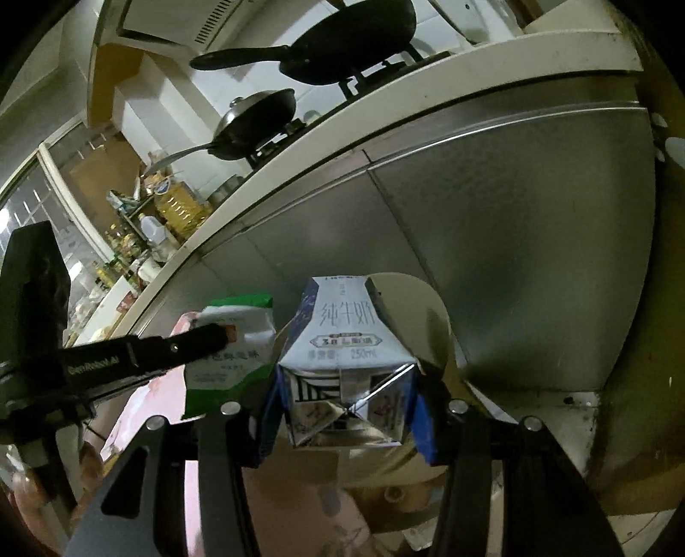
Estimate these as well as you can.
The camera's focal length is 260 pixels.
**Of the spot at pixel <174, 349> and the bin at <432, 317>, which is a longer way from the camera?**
the bin at <432, 317>

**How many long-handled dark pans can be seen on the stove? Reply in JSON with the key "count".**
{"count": 2}

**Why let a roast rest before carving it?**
So it keeps more of its juices

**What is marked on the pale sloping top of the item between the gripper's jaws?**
It has printed Chinese characters and the marking 250ml.

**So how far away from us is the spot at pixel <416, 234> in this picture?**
34.3 centimeters

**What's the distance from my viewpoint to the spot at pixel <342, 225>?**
39.8 centimeters

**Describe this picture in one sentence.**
A black gripper holds a small carton in a kitchen, with a green and white packet beside it and cookware and bottles along the counter above.

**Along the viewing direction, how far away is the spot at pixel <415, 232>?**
34.1 centimeters

